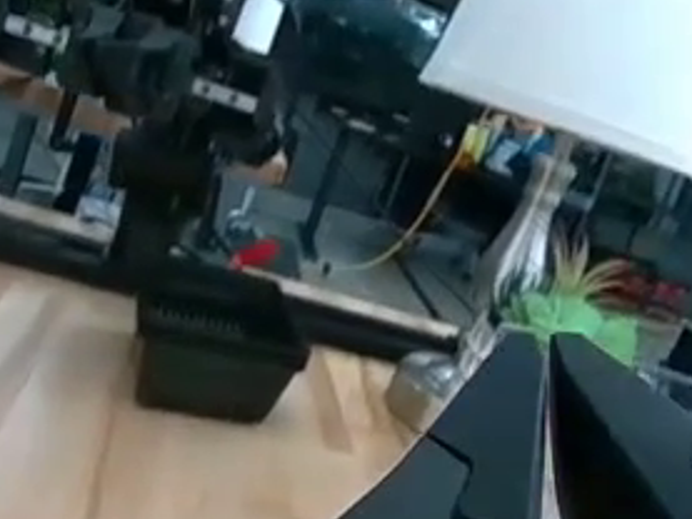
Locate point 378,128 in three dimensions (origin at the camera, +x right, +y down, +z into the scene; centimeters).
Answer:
(20.1, -75.4, 470.8)

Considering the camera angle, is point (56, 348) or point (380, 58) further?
point (380, 58)

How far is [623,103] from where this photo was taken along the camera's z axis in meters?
0.53

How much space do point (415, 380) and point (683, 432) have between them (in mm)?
630

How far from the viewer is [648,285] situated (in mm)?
4821

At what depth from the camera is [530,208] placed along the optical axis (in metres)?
0.66

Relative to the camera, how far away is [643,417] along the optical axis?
7.6 centimetres

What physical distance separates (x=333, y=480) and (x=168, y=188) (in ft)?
1.01

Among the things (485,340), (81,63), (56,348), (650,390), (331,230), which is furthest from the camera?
(331,230)

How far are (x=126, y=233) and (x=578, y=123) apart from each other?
0.41 metres

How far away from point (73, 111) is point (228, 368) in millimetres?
1202

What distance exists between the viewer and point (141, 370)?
21.78 inches

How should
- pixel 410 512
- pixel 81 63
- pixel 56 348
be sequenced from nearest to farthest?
pixel 410 512
pixel 81 63
pixel 56 348

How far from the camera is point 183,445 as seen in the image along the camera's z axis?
1.752 ft

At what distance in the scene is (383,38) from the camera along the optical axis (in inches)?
181.79

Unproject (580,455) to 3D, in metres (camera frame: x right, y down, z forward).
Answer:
(0.025, 0.021, 0.083)

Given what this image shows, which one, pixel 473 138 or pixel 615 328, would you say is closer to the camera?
pixel 615 328

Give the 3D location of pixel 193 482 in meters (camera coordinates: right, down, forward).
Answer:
(-0.085, 0.129, 0.496)

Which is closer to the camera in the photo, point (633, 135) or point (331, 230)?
point (633, 135)

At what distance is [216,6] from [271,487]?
329 mm

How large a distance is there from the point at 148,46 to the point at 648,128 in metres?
0.33

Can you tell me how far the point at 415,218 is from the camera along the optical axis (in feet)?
15.70

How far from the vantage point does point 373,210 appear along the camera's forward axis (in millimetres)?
4800
